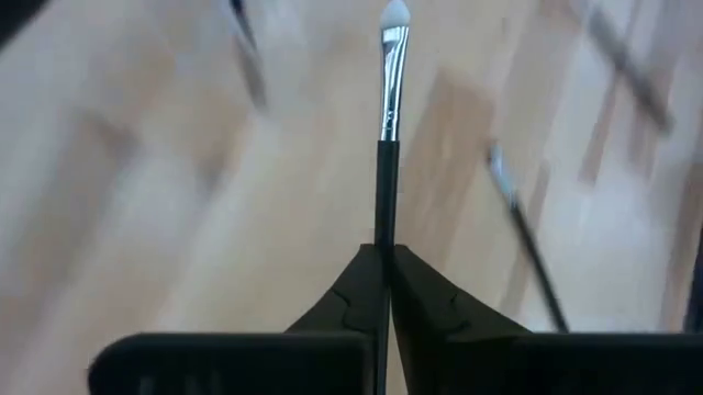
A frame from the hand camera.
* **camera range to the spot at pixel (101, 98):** 19.5 cm
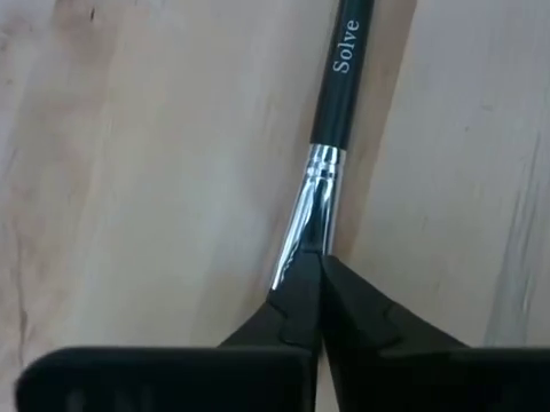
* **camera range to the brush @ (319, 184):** 11.3 cm
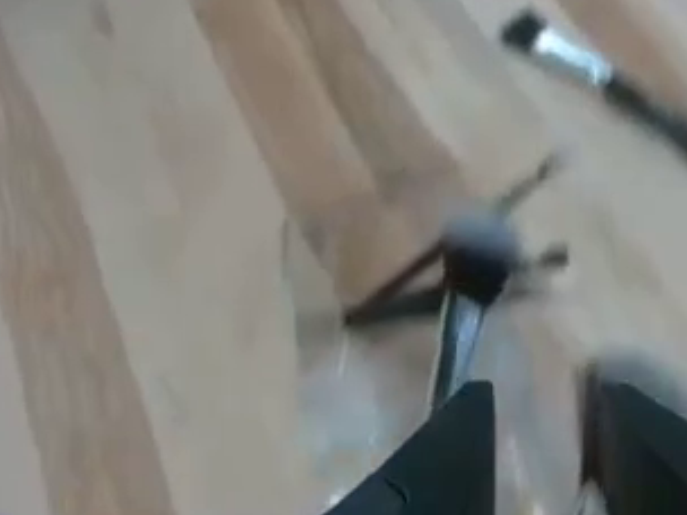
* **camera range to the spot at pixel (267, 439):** 29.7 cm
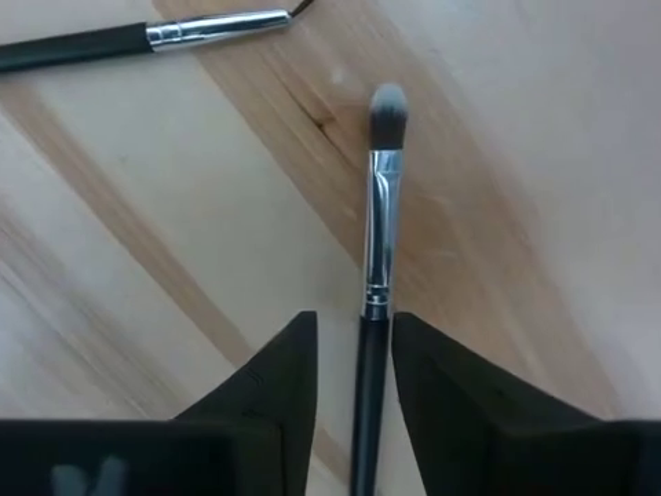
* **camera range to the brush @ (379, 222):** 10.2 cm
